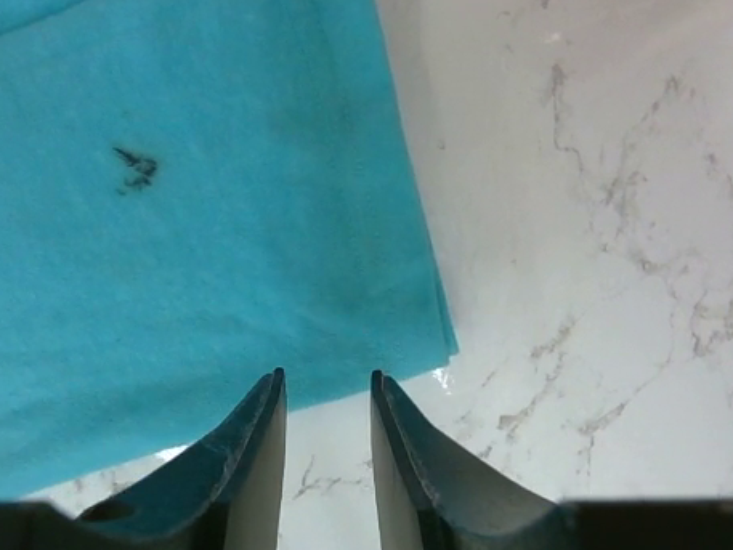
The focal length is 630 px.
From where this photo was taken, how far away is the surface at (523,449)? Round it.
8 inches

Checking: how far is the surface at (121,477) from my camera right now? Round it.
7 inches

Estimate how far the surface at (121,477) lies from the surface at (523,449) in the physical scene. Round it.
5 inches

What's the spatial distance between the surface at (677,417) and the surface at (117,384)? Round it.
7 inches

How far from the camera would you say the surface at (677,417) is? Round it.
8 inches

